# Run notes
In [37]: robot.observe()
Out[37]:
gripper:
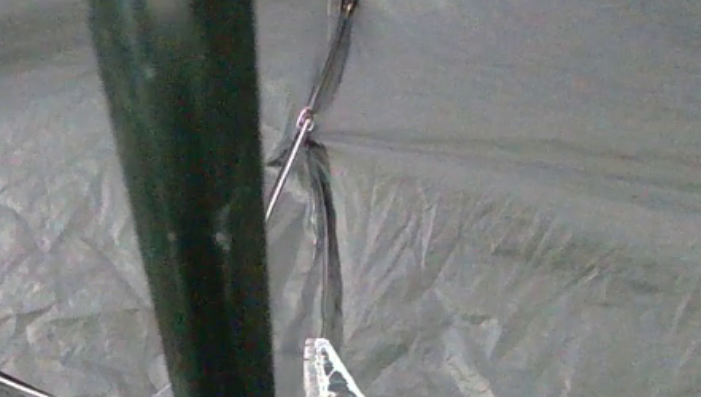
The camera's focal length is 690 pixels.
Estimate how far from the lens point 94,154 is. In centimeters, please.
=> 39
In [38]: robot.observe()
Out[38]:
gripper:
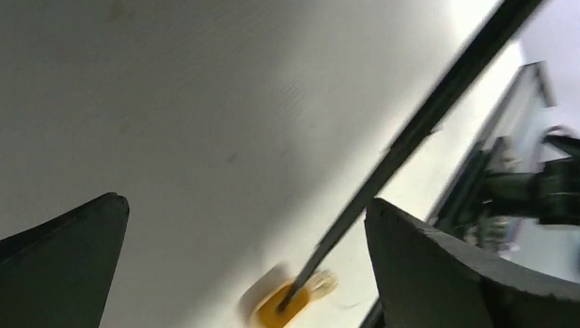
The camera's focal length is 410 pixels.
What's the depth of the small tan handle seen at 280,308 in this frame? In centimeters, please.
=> 33
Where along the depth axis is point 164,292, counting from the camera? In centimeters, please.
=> 27
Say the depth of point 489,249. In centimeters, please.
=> 58
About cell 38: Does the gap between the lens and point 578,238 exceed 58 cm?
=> Yes.
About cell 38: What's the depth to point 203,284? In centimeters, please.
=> 29
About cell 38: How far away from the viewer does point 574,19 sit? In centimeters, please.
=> 67
